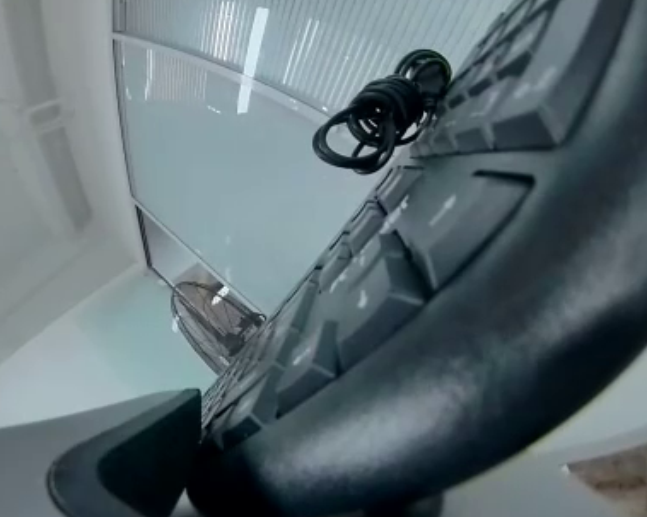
Q1. does the point at (244,149) sit further than 2000 mm away from the lens
(yes/no)
A1. No.

Q2. Find out if the point at (183,133) is farther than 2000 mm from the camera
(yes/no)
A2. No.

Q3. Which is further into the scene, the point at (144,333) or the point at (192,306)?
A3. The point at (144,333).

Q4. Quick one: depth of the point at (77,277)?
A4. 1708 mm.

Q5. How far away from the viewer does the point at (198,217) sit?
A5. 1190 mm.

Q6. Taking 500 mm as the threshold, is the point at (294,207) beyond it from the camera? (yes/no)
A6. Yes.

Q7. Kindly provide the distance between the point at (244,149) and the point at (192,306).
A7. 655 mm.

